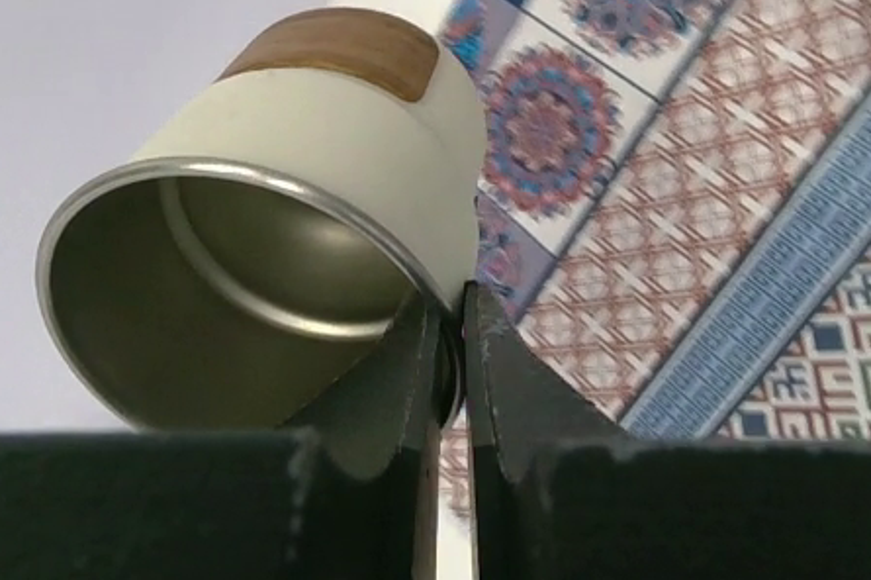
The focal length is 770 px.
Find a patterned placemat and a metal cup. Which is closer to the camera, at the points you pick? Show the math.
Patterned placemat: at (783, 196), depth ≈ 40.2 cm
Metal cup: at (222, 273), depth ≈ 17.6 cm
Depths: 17.6 < 40.2
Closer: metal cup
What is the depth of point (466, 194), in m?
0.156
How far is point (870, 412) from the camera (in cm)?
37.4
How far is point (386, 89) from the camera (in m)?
0.153
